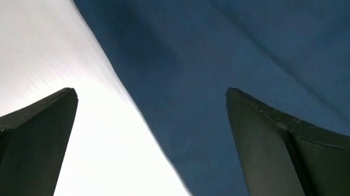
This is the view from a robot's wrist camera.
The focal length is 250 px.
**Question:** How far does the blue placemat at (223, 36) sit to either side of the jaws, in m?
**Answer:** 0.061m to the right to line up with the blue placemat at (223, 36).

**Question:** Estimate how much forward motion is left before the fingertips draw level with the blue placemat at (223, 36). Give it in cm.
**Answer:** 7.7cm forward.

